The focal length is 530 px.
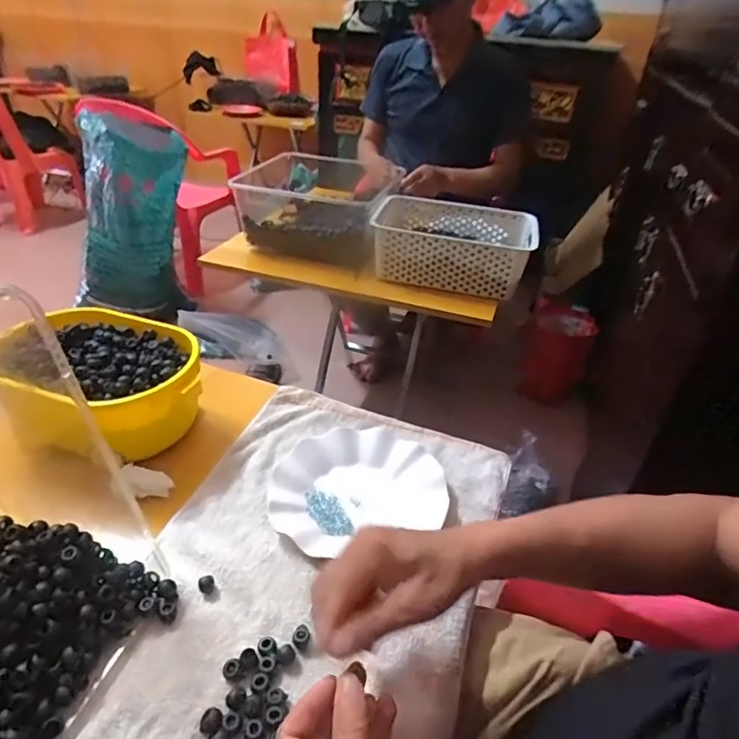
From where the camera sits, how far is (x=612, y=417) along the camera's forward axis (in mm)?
1350

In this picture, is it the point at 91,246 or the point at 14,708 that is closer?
the point at 14,708

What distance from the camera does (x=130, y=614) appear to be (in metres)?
0.439

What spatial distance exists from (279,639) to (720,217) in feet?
2.460

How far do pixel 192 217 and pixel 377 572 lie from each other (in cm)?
178.7

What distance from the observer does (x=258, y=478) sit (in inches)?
22.27

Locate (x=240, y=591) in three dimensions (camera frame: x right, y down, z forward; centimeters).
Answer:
(-11.4, 19.6, 47.0)

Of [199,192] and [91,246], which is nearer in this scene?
[91,246]

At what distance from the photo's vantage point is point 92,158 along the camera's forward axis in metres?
1.496

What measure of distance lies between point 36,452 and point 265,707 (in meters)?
0.394

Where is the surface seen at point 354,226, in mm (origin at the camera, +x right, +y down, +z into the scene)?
(-28, -278, 1036)

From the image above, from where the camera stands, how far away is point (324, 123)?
2.060 meters

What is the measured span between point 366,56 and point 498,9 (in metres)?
0.603

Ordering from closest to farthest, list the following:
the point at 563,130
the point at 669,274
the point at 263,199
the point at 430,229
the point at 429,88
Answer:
the point at 669,274
the point at 263,199
the point at 430,229
the point at 429,88
the point at 563,130

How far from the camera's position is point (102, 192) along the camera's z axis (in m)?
1.513

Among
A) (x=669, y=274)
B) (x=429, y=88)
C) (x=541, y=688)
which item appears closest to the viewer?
(x=541, y=688)

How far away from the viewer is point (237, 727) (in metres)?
0.383

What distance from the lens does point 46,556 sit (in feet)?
1.420

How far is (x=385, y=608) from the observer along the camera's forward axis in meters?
0.354

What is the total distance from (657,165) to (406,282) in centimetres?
78.4

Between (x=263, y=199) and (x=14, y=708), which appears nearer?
(x=14, y=708)

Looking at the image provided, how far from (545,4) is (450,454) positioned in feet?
7.154

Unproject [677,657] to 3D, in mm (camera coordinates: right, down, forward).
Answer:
(241, 225, 416)
